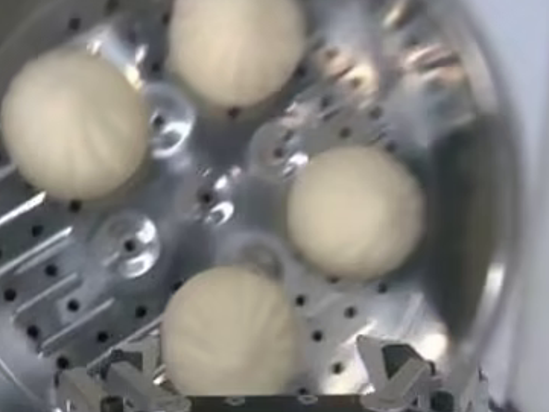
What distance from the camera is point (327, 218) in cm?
26.0

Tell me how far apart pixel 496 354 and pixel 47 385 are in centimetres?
38.7

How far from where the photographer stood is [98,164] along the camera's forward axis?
0.240 m

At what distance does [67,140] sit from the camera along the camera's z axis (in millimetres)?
231

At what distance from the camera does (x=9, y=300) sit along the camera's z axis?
255mm

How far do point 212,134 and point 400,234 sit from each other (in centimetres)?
11.7

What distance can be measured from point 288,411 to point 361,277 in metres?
0.131

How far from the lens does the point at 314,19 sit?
11.82 inches

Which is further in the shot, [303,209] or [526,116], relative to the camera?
[526,116]

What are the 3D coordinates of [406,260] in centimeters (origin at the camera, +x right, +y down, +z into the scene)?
(7.4, 3.1, 28.9)

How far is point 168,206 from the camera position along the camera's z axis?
0.277 metres

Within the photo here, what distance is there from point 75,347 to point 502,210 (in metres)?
0.228

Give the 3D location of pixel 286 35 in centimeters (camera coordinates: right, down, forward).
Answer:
(0.6, -8.9, 27.1)

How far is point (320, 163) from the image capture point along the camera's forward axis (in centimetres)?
27.3

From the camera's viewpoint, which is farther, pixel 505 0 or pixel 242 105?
pixel 505 0

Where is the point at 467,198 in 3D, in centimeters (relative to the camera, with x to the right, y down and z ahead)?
(9.8, -0.4, 26.5)

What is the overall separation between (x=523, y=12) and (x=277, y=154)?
0.373 metres

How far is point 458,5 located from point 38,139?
21.1 centimetres

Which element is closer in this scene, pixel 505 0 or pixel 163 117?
pixel 163 117

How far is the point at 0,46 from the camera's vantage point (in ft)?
0.884

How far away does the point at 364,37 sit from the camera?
0.294m
